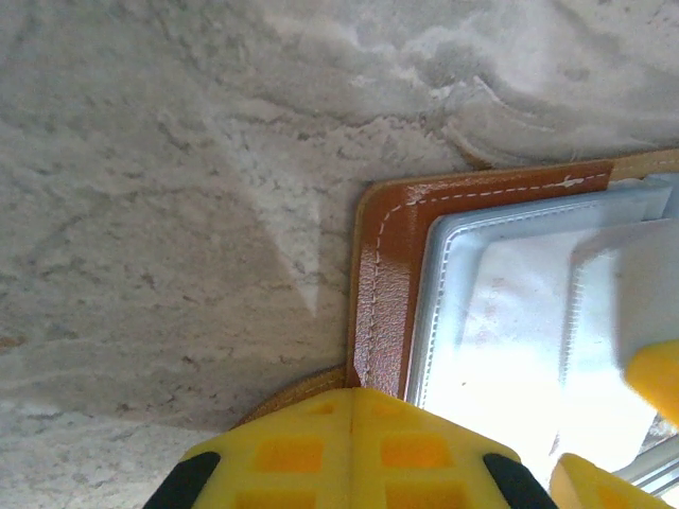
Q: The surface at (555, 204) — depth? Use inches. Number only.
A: 3.3
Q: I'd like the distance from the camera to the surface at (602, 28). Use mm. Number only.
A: 75
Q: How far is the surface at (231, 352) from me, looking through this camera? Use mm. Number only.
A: 77
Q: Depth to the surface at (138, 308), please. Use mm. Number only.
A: 65
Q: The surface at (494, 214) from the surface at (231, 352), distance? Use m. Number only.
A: 0.056
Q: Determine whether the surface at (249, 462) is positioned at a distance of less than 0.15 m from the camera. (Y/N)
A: Y
